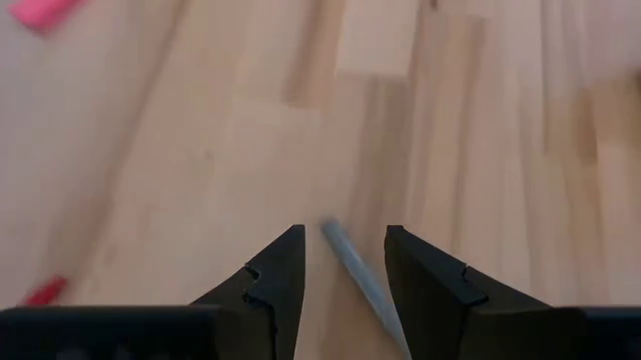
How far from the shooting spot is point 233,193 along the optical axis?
0.155 metres

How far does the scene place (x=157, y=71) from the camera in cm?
17.7

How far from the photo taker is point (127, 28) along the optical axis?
187mm

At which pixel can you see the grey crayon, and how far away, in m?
[363, 282], 0.141 m

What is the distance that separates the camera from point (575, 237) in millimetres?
147

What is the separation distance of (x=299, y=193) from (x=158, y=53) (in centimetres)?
11.5

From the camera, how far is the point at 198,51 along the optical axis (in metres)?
0.181

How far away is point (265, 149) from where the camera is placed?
162mm

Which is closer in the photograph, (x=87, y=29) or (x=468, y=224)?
(x=468, y=224)

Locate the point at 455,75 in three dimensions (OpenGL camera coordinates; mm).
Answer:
(75, 58, -175)

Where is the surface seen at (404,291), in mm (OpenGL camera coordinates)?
(24, -30, -88)

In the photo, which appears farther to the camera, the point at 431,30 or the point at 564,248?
the point at 431,30

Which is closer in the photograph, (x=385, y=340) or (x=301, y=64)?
(x=385, y=340)

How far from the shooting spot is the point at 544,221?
149 millimetres

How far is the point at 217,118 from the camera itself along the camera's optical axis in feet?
0.550

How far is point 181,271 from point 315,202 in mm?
67

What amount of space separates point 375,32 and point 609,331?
7.11 inches
